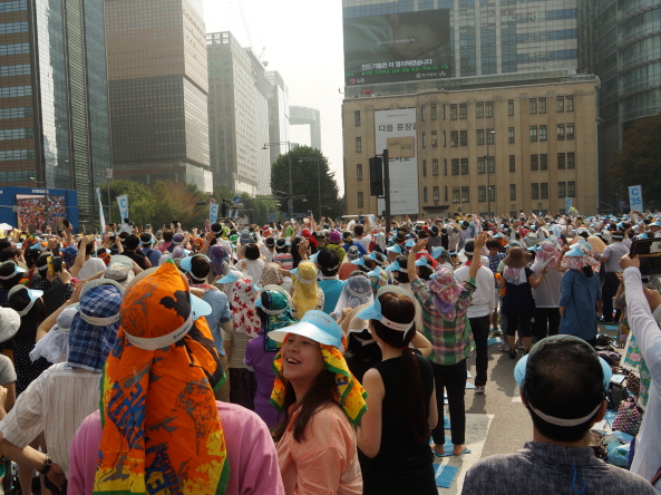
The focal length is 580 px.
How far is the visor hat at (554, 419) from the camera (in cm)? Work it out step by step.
Opposite edges: (531, 348), (594, 414)
Physical size ≈ 23.0 cm
Size in the image = √((594 - 531)² + (414 - 348)²) = 91 px
Distance = focal length · physical size / size in the image = 580 · 23.0 / 91 = 146.6 cm
